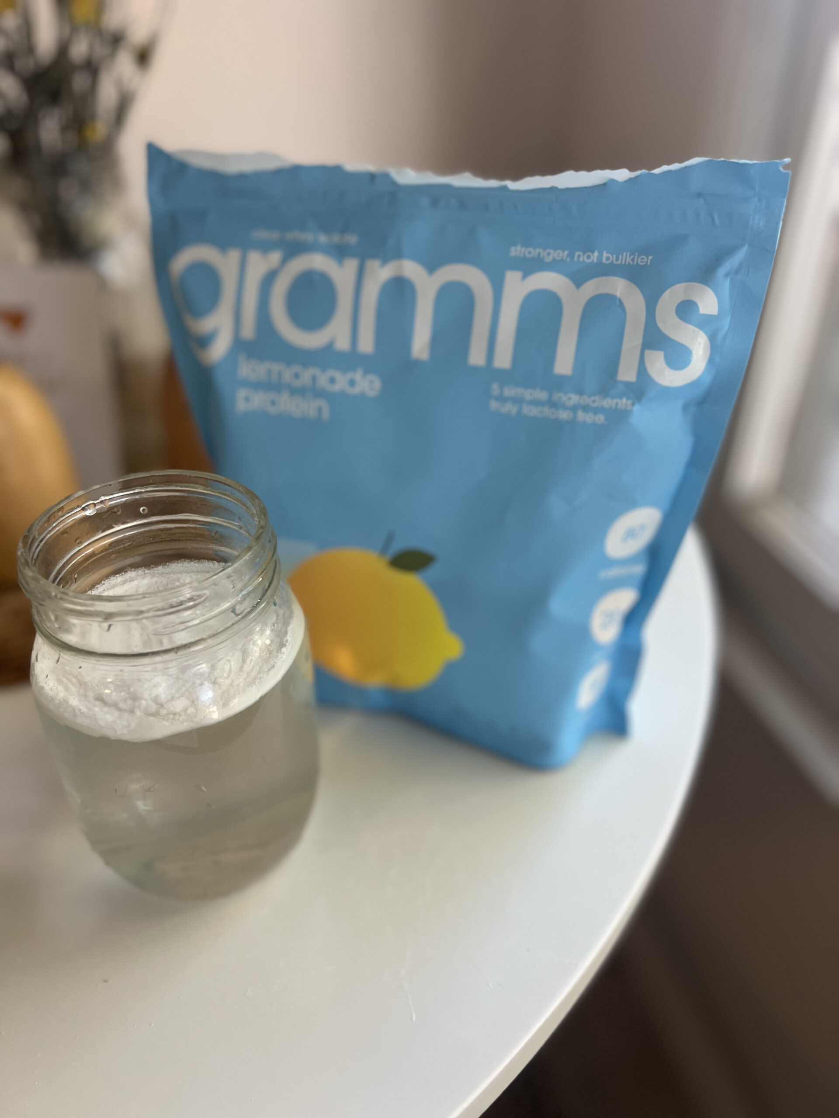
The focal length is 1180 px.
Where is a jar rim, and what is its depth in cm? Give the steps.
Pixel: (141, 599)
Edges: (18, 575), (266, 517)
Span in pixels = sqrt((266 - 18)^2 + (575 - 517)^2) = 255 px
Actual span: about 7.3 cm
Distance = focal length * actual span / span in pixels = 1180 * 7.3 / 255 = 33.8 cm
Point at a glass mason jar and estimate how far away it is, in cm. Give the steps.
Pixel: (172, 679)
Edges: (129, 477), (220, 893)
Span in pixels = sqrt((220 - 129)^2 + (893 - 477)^2) = 426 px
Actual span: about 12.8 cm
Distance = focal length * actual span / span in pixels = 1180 * 12.8 / 426 = 35.5 cm
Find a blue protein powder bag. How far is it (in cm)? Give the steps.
Pixel: (466, 412)
Edges: (265, 157), (623, 729)
Span in pixels = sqrt((623 - 265)^2 + (729 - 157)^2) = 675 px
Actual span: about 22.8 cm
Distance = focal length * actual span / span in pixels = 1180 * 22.8 / 675 = 39.9 cm
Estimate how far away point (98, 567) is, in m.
0.374
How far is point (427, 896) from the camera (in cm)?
38.8
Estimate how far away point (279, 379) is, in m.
0.411
